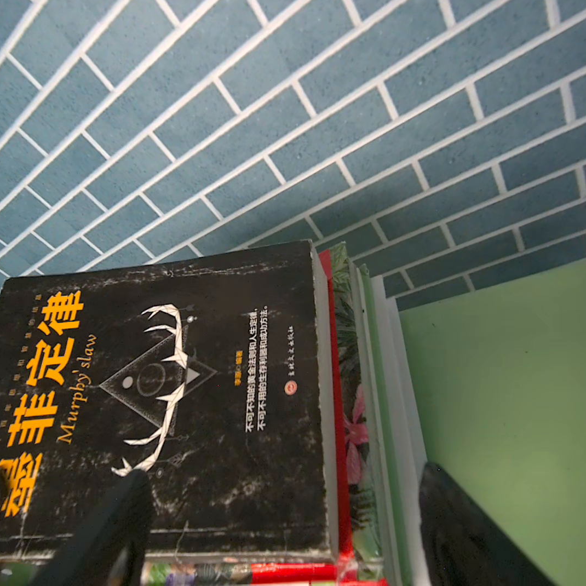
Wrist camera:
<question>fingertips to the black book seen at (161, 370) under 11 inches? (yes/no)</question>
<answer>Yes.</answer>
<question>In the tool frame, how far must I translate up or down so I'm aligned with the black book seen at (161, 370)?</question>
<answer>2.3 inches down.</answer>
